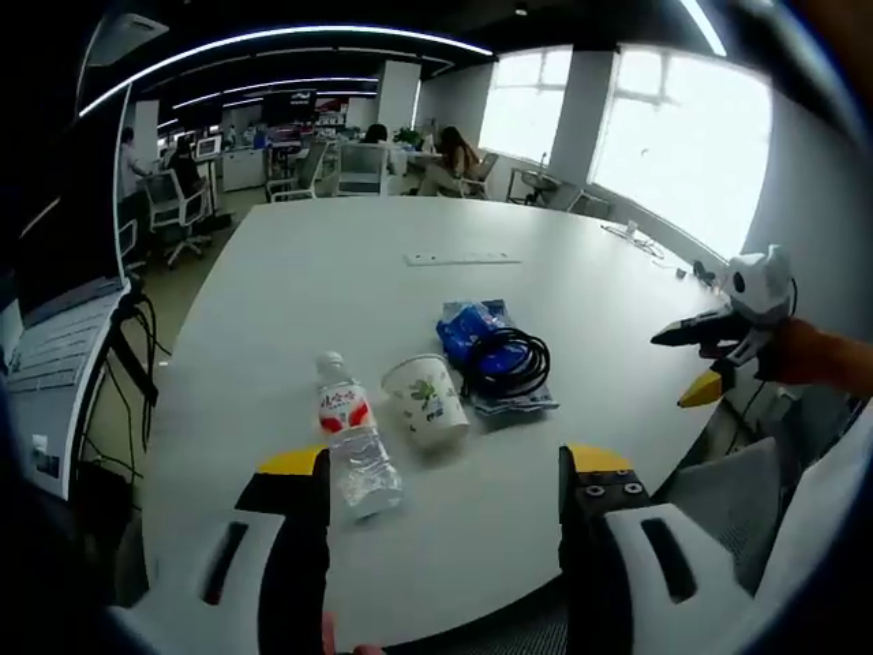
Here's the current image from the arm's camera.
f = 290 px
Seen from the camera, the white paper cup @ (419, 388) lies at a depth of 266 mm.
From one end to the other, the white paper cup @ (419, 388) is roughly 89 mm.
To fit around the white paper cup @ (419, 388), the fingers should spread 58 mm.
